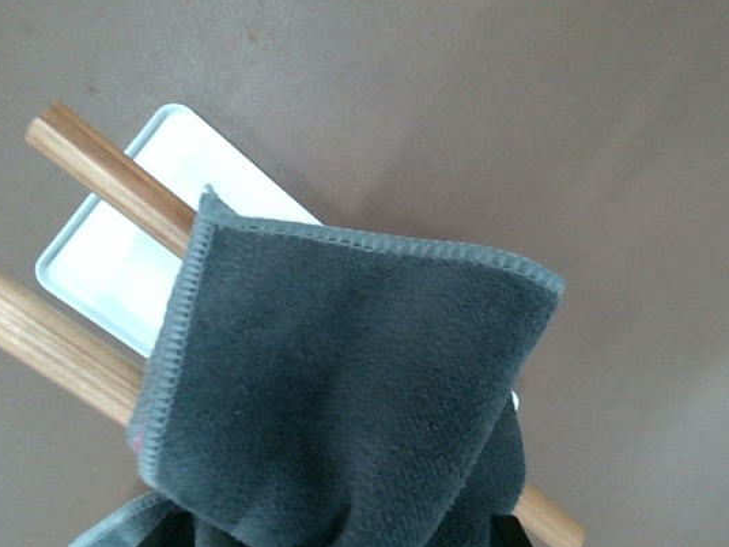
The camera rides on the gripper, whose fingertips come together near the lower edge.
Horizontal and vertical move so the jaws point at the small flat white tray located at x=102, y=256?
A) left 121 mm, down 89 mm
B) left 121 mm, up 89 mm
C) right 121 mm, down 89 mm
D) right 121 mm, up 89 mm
B) left 121 mm, up 89 mm
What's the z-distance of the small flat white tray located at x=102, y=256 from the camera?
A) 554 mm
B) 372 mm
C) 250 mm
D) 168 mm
C) 250 mm
